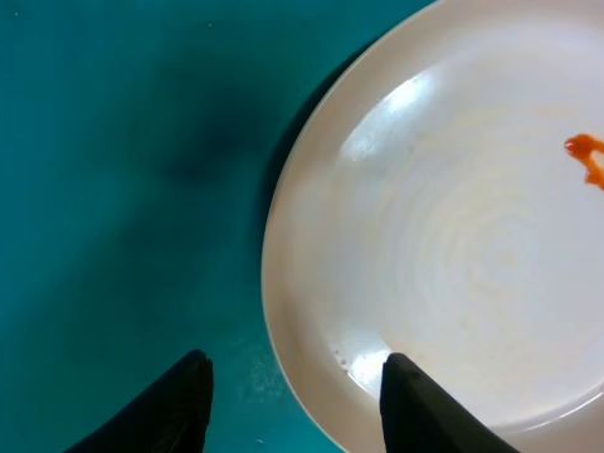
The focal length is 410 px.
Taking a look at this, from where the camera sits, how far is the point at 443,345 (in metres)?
0.17

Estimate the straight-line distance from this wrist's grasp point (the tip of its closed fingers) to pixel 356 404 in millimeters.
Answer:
84

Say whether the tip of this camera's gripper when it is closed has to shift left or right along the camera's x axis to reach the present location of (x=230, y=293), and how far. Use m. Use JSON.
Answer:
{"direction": "left", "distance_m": 0.025}

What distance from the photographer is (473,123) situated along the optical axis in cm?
14.7

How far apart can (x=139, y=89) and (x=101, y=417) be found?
0.422ft

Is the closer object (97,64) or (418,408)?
(418,408)

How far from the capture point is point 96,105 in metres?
0.14

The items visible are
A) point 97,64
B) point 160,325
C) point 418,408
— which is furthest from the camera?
point 160,325

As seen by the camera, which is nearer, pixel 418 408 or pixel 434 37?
pixel 418 408

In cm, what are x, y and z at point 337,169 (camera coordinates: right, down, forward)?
(1.3, -2.0, 14.6)

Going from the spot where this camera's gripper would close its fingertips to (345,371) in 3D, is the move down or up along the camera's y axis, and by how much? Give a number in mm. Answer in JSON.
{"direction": "down", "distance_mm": 24}

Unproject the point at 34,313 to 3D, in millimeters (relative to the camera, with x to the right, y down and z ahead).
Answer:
(-100, 33, 151)

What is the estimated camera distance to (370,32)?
0.456ft

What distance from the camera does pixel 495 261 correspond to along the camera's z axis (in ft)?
0.52

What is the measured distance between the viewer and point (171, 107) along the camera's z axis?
0.14 m

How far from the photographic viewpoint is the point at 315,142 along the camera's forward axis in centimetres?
14.3

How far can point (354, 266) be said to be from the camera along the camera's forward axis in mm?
154

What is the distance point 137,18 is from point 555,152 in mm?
154

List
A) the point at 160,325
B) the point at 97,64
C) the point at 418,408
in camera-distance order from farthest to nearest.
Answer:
the point at 160,325, the point at 97,64, the point at 418,408

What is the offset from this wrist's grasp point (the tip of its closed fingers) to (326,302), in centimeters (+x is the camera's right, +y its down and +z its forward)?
(1.1, -0.5, 6.1)

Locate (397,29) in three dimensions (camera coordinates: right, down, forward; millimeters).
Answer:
(31, -65, 135)

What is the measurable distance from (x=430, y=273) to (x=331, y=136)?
6.5 centimetres

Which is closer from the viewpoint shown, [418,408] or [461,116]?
[418,408]

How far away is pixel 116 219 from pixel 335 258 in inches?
3.18

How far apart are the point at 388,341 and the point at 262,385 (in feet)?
0.18

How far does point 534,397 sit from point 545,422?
0.050 feet

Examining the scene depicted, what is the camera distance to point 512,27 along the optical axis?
0.14m
